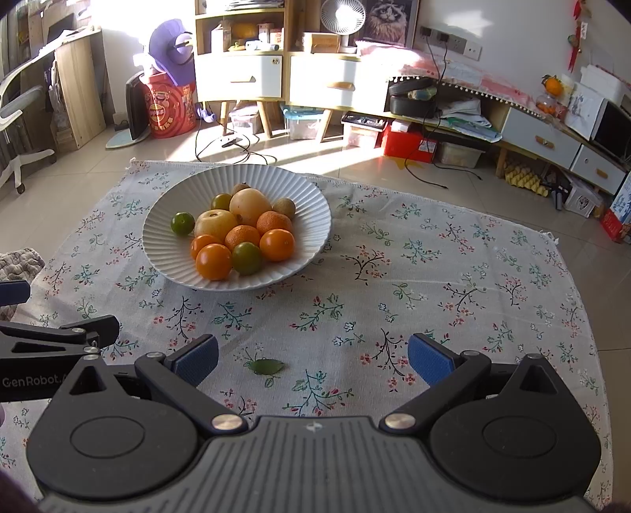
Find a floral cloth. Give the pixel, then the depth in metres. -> (394, 276), 0.312 m
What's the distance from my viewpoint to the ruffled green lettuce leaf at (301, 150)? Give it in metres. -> ruffled green lettuce leaf not found
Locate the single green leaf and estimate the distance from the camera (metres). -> (268, 366), 0.237 m
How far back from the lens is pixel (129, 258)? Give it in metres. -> 0.298 m
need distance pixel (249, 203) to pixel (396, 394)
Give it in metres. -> 0.238 m
